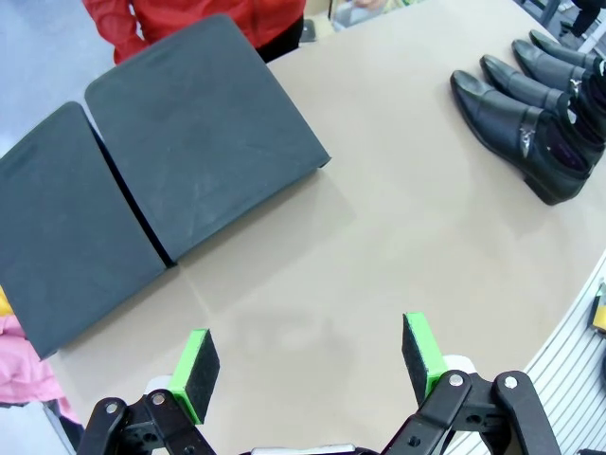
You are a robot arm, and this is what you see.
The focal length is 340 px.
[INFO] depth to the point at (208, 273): 40.7 cm
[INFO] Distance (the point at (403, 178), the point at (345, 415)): 31.5 cm
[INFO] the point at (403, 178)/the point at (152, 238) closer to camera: The point at (152, 238)
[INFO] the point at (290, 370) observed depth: 38.1 cm
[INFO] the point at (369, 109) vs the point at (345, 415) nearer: The point at (345, 415)
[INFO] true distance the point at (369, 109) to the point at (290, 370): 37.5 cm
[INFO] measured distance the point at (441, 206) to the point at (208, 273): 31.9 cm
